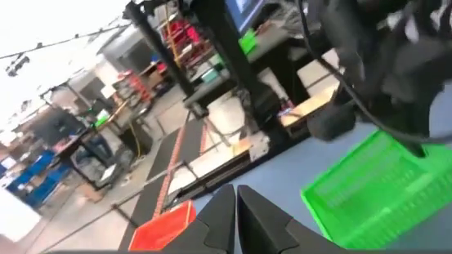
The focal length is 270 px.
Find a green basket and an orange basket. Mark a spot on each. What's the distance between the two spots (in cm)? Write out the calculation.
Green basket: pixel (386, 188), depth ≈ 37.7 cm
Orange basket: pixel (154, 235), depth ≈ 56.6 cm
Gap across the image ≈ 39.6 cm
Depth gap = 56.6 - 37.7 = 18.9 cm
Total distance = √(gap across the image² + depth gap²) = √(39.6² + 18.9²) = 43.9 cm
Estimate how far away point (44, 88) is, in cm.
426.9
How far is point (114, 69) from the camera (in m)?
4.627
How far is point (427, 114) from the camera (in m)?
0.287
